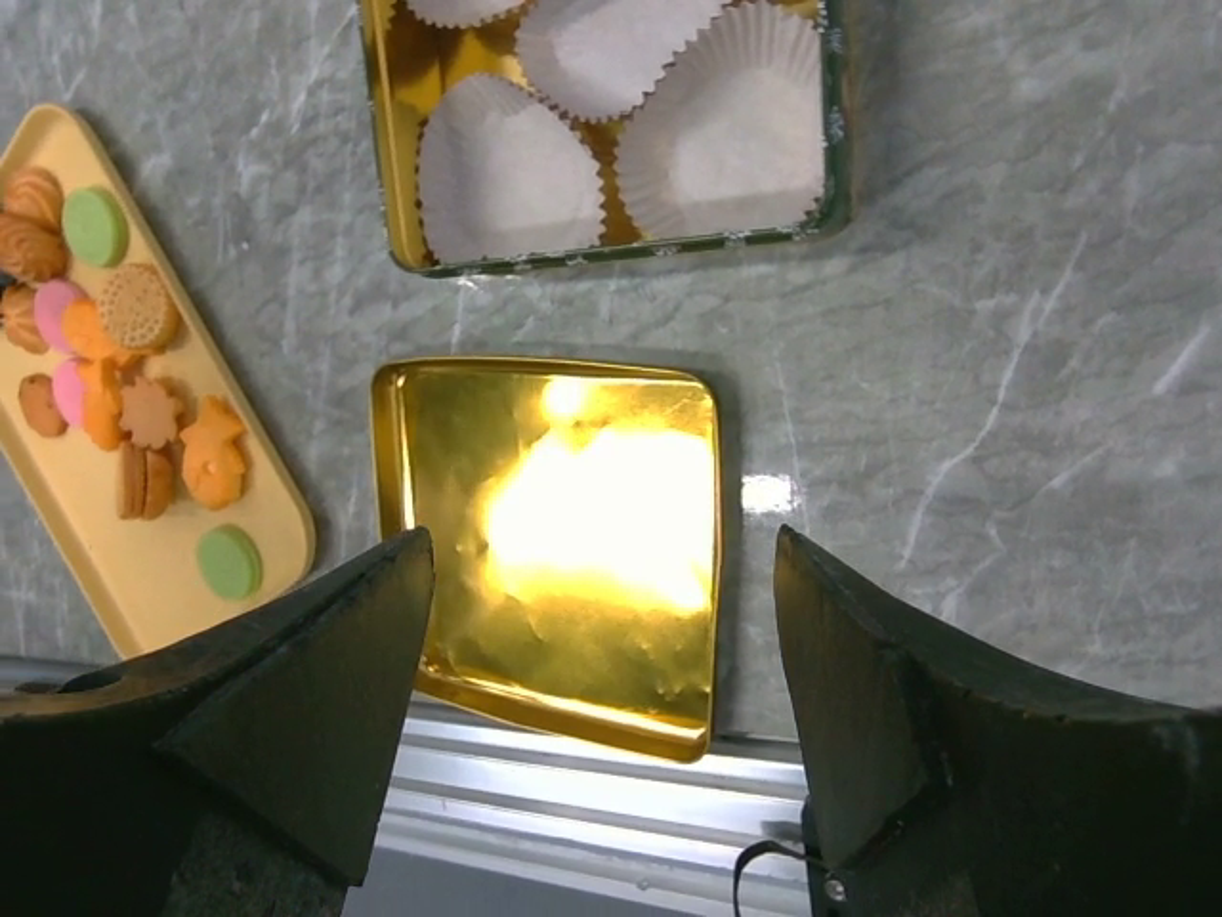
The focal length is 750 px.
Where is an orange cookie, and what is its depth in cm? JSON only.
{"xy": [31, 249], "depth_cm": 43.6}
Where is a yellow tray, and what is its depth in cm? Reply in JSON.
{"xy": [562, 482], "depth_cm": 34.3}
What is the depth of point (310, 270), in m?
0.379
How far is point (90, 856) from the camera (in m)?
0.059
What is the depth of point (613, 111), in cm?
27.1
